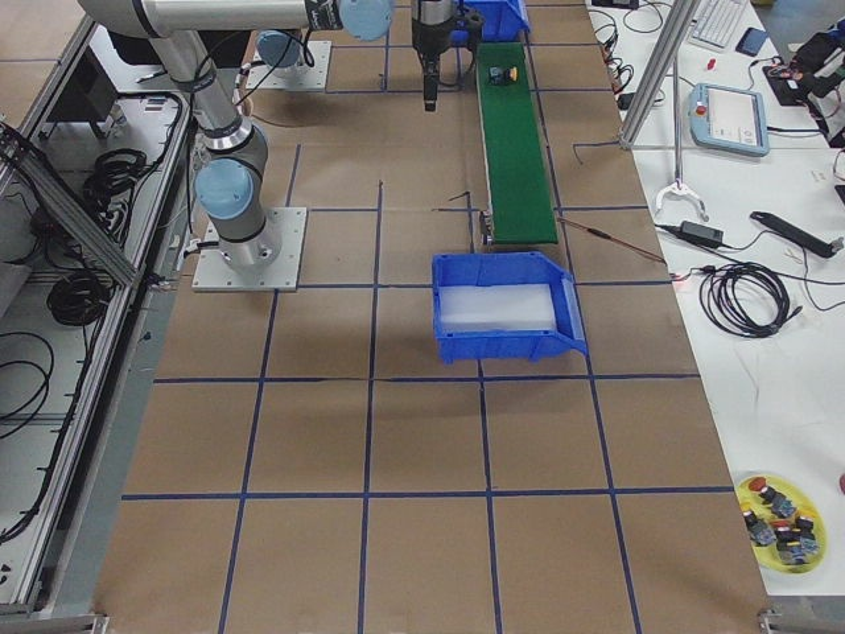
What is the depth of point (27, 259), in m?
2.015
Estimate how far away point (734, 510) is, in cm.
92.5
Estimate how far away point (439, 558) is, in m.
0.891
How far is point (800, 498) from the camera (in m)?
0.991
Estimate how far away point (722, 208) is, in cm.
139.3
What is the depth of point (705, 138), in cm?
149.0
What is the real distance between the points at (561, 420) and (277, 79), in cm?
133.1
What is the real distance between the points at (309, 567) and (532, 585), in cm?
40.3
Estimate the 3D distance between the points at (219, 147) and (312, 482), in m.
0.737
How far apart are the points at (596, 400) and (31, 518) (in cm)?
174.4
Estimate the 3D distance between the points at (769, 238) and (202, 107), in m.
1.456
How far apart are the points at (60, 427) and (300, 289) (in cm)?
117.1
